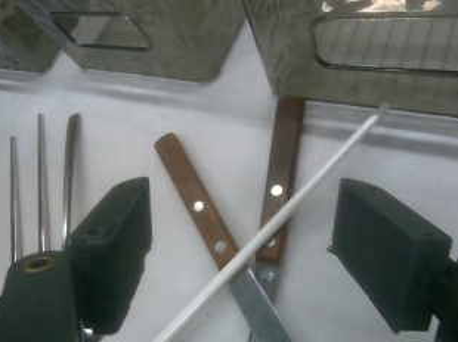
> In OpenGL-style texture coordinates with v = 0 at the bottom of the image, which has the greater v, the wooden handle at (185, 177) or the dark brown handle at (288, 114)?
The dark brown handle
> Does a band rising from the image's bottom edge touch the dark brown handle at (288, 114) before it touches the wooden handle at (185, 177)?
No
